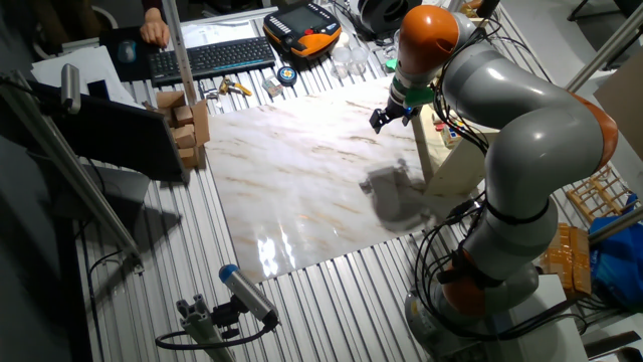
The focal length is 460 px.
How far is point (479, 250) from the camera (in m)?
0.916
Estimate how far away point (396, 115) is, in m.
1.250
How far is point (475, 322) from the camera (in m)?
0.999
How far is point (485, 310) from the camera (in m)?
0.960
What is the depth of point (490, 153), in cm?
76.0
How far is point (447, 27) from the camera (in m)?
0.958
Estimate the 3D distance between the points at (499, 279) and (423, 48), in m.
0.500
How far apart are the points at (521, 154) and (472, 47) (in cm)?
27.5
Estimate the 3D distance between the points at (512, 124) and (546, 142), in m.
0.064
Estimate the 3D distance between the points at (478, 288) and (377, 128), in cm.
55.1
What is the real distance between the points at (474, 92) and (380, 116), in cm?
41.7
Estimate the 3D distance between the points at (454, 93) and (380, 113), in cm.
36.9
